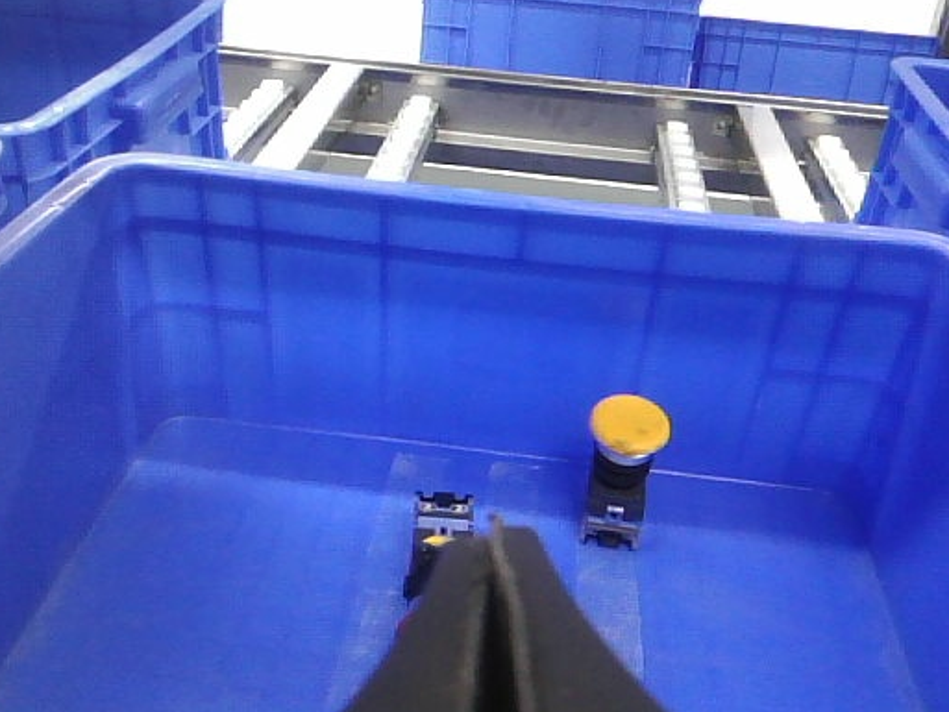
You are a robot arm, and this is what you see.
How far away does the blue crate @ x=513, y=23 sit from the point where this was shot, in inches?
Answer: 45.6 inches
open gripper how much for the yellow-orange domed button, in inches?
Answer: 1.5 inches
